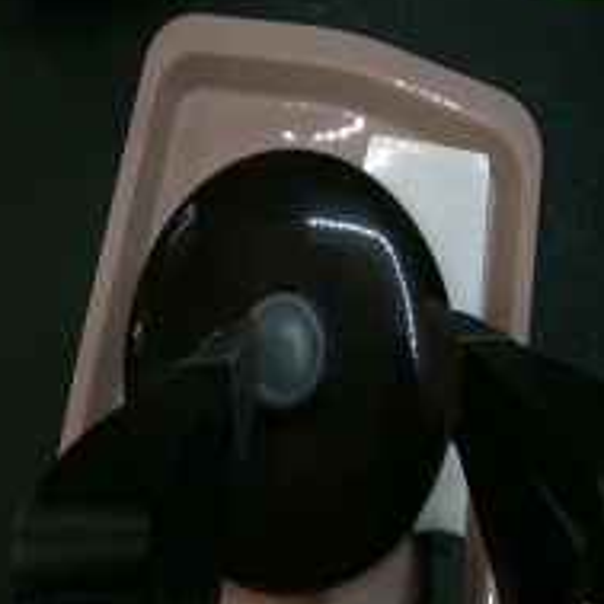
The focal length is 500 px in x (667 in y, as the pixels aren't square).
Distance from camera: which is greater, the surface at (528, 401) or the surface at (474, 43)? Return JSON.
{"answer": "surface at (474, 43)"}
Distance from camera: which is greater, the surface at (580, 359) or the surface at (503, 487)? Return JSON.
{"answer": "surface at (580, 359)"}
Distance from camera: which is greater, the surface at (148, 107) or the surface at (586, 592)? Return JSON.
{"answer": "surface at (148, 107)"}
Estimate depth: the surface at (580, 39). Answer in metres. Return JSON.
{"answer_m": 0.207}
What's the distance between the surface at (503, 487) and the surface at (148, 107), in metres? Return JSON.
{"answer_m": 0.160}
